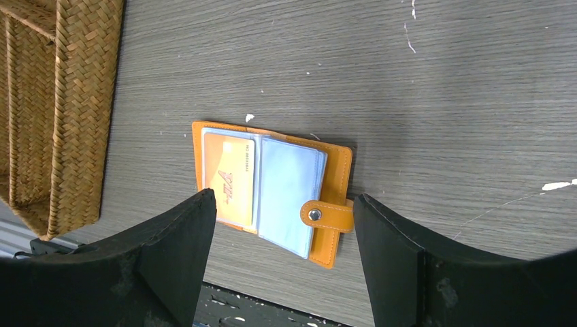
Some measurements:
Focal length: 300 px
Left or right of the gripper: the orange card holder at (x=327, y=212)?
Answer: Right for the orange card holder.
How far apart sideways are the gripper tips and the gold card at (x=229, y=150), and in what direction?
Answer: 53 mm to the left, more or less.
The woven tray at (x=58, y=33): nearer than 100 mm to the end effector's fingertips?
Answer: No
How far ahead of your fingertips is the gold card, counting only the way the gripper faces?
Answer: Close to 101 mm.
